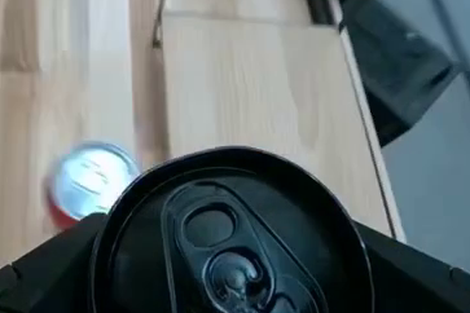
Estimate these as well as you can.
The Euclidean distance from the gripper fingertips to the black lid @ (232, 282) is 2.8 cm.
